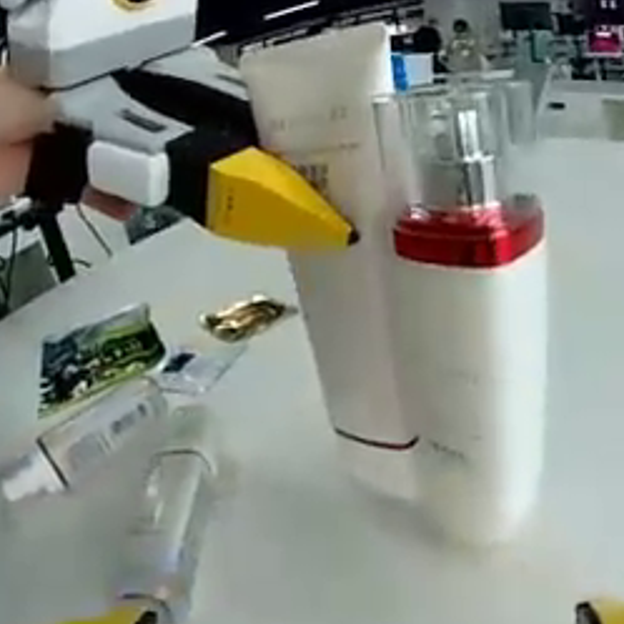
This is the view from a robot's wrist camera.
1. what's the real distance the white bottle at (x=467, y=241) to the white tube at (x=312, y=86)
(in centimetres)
approximately 7.3 cm
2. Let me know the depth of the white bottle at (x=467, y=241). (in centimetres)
approximately 13.1 cm
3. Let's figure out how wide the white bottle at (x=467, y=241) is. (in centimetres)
approximately 4.7 cm
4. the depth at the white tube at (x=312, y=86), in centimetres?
approximately 14.7 cm
